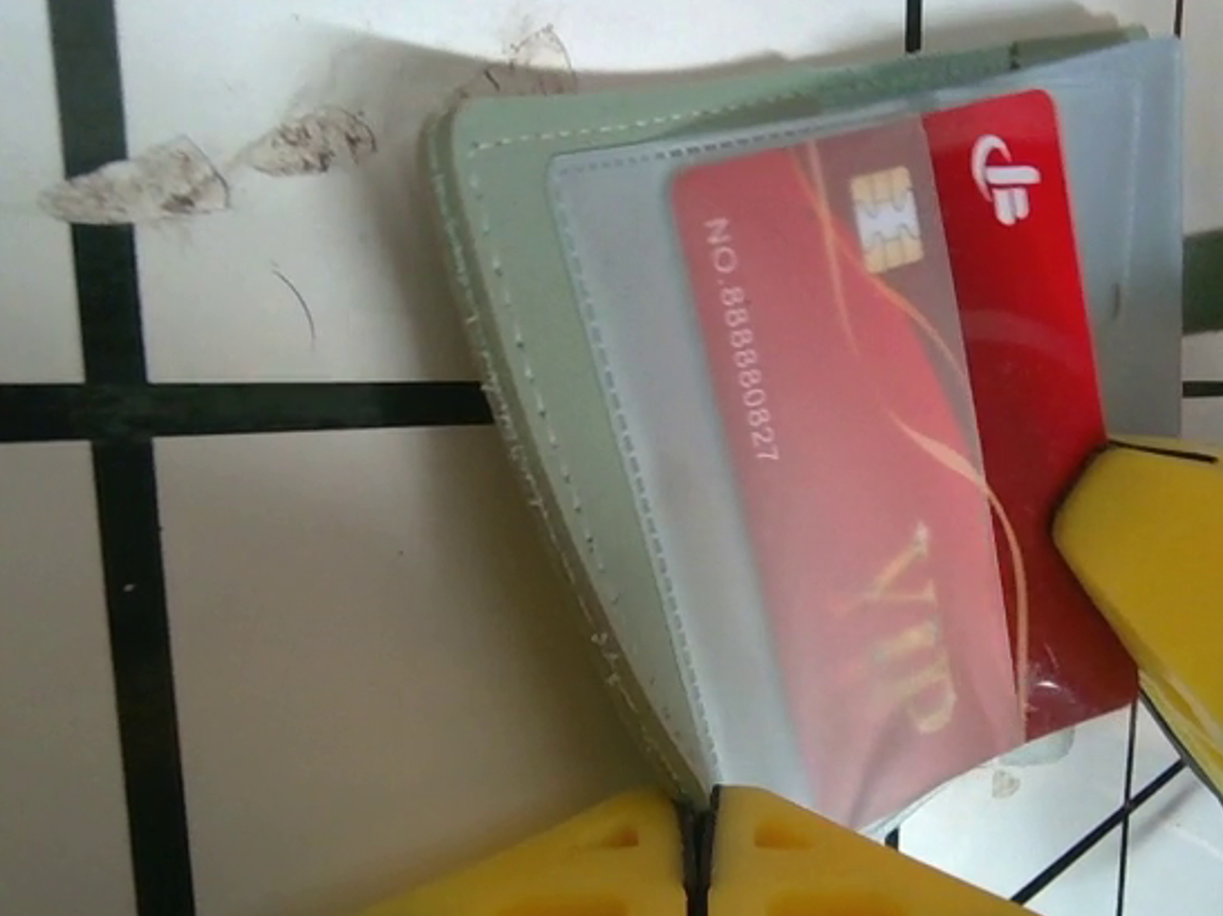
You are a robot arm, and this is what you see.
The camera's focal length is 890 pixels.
Q: length the red VIP card near (816, 269) please
Give it in inches. Number only.
A: 3.1
